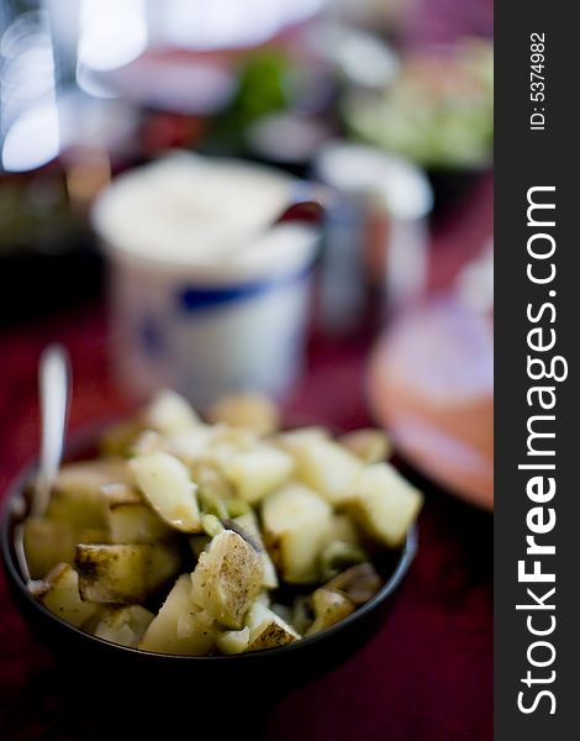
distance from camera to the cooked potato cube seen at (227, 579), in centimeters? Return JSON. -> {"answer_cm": 51.5}
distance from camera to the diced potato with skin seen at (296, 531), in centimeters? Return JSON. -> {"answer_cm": 55.2}
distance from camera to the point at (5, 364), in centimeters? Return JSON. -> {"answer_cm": 81.9}
